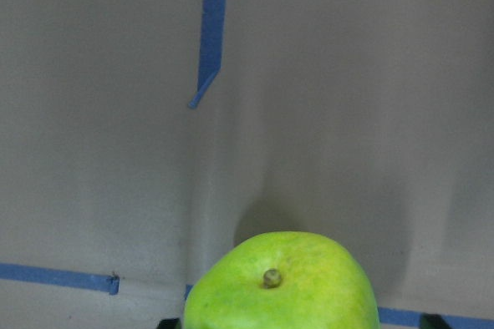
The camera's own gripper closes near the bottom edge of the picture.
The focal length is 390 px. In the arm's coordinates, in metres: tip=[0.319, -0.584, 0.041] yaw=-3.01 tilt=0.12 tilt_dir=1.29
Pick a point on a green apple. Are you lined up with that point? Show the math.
Green apple: pixel (281, 314)
Going straight down, the gripper lands at: (297, 325)
Gap right in the image: about -0.006 m
Gap up in the image: about 0.015 m
Image right, in the arm's axes = (cos(yaw), sin(yaw)) = (cos(-3.01), sin(-3.01)) = (-0.991, -0.131)
Image up, in the arm's axes = (-sin(yaw), cos(yaw)) = (0.131, -0.991)
Move = gap right * image right + gap up * image up = -0.006 * (-0.991, -0.131) + 0.015 * (0.131, -0.991) = (0.008, -0.014) m
Target = tip + move = (0.319, -0.584) + (0.008, -0.014) = (0.327, -0.598) m
Length of the move = sqrt(0.008^2 + (-0.014)^2) = 0.016 m
Lined up (within 0.02 m)? 0.016 < 0.02, so yes
